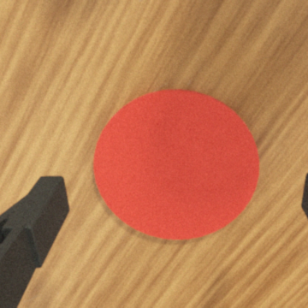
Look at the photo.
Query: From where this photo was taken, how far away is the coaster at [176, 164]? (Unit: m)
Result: 0.204 meters.
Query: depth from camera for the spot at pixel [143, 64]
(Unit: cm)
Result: Approximately 18.7 centimeters.
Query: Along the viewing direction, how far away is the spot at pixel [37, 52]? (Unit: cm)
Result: About 19.1 centimeters from the camera.
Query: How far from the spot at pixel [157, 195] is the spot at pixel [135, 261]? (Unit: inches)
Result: approx 2.2 inches
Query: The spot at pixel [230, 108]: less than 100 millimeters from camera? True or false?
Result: False.
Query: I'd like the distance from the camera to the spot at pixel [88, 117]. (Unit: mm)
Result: 202 millimeters from the camera.
